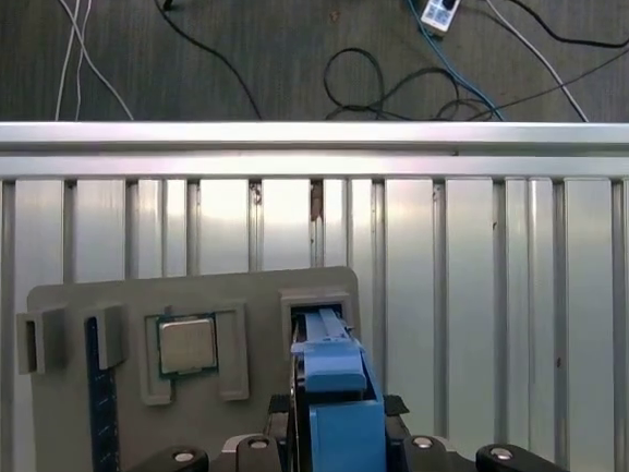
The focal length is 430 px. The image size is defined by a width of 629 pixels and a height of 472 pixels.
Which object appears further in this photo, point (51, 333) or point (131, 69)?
point (131, 69)

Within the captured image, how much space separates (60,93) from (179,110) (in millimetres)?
315

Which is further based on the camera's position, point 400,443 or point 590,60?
point 590,60

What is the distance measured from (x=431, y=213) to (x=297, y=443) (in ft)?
0.630

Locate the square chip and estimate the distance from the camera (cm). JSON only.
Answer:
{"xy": [186, 345], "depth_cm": 25.7}

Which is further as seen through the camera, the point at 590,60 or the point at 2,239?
the point at 590,60

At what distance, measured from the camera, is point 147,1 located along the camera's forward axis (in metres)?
1.134

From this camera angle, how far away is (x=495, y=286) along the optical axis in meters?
0.286

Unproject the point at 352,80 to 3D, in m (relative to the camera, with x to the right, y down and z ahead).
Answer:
(0.100, -0.408, 1.148)

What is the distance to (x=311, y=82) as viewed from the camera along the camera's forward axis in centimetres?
114.3

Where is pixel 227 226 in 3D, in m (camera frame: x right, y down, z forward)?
(-0.056, -0.006, 0.279)

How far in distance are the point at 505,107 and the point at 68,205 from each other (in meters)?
1.157

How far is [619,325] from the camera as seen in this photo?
0.288 m

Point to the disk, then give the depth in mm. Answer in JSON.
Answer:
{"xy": [334, 366], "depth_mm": 126}

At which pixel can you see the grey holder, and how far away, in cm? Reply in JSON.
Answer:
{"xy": [210, 290], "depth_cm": 26.7}

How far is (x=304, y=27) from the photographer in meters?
1.148

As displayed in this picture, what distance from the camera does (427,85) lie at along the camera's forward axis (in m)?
1.156

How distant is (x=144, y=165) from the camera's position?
27.8 cm

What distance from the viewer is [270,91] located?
1.138m

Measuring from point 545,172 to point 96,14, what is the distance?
1234mm
